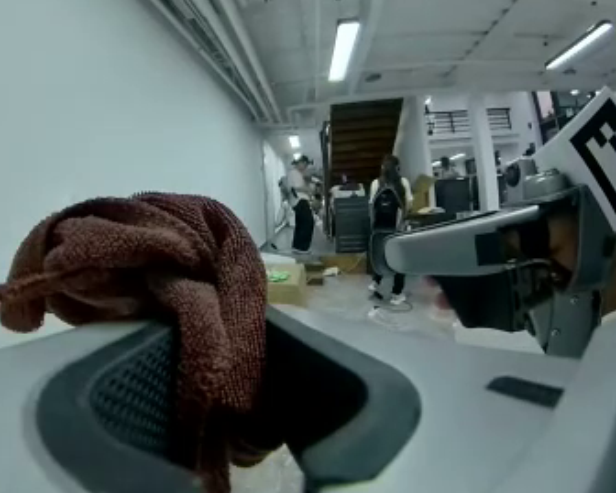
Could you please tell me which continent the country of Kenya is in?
Kenya is in Africa.
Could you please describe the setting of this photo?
It is a bright indoor workspace with white walls and a staircase in the background.
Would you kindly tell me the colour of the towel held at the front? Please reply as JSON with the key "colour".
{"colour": "brown"}
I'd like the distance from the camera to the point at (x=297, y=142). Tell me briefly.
15.9 ft.
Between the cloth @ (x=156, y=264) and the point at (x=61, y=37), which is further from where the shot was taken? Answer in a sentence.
The point at (x=61, y=37) is the more distant one.
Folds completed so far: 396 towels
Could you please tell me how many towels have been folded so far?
396 towels
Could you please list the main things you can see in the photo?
Towel, gripper, people, stairs, ceiling lights, cardboard boxes
